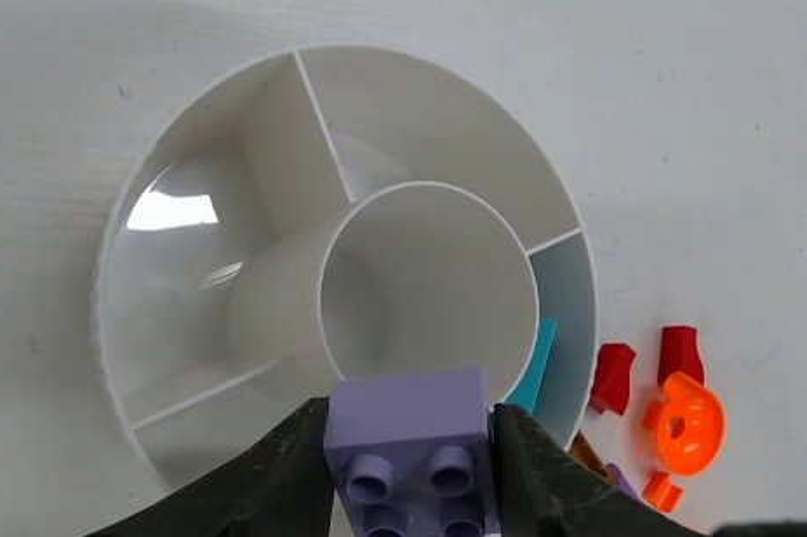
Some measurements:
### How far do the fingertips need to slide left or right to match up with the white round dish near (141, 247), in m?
About 0.096 m left.

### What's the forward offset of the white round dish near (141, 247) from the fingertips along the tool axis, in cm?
That'd be 9.0 cm.

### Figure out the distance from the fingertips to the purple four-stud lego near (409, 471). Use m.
0.018 m in a straight line.

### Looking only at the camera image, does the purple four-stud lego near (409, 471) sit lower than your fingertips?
Yes.

